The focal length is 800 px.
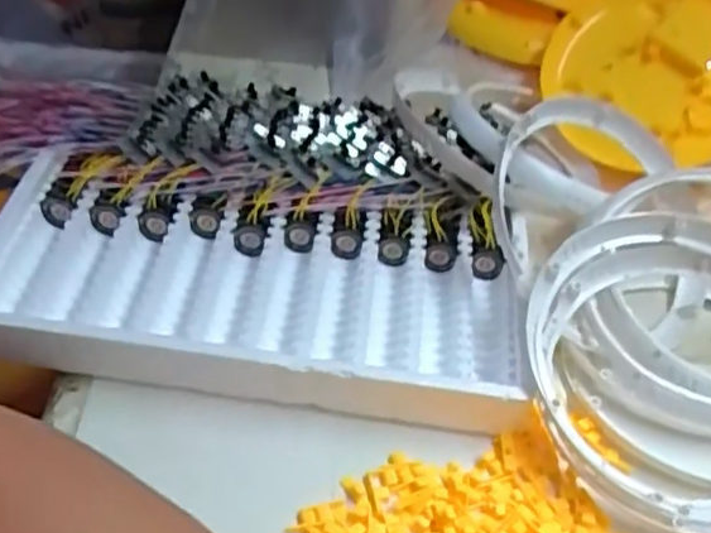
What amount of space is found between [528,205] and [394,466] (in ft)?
0.74

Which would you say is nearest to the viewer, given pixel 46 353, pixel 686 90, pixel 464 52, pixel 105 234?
pixel 46 353

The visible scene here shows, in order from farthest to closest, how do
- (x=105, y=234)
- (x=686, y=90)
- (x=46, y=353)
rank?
(x=686, y=90)
(x=105, y=234)
(x=46, y=353)

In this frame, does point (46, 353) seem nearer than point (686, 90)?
Yes

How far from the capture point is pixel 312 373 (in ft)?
1.50

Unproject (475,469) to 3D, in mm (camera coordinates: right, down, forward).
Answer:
(69, 117, 459)

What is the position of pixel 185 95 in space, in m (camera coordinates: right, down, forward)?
(-0.127, -0.127, 0.598)

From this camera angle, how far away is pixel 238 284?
531 mm

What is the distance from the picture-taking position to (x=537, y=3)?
773 millimetres

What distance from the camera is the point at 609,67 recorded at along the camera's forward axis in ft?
2.25

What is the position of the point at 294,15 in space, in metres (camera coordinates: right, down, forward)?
(-0.067, -0.277, 0.887)

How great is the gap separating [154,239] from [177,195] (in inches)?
1.38

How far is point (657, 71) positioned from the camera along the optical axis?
0.68m

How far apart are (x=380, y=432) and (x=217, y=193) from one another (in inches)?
8.09

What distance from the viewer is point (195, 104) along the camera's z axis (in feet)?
1.95

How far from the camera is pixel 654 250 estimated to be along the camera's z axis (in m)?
0.51

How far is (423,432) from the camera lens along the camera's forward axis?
1.556 feet

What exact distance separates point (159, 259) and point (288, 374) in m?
0.14

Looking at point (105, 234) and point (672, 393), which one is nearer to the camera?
point (672, 393)

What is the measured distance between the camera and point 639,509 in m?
0.44

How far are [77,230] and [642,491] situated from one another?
0.39 metres

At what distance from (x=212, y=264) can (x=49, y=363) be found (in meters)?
0.12
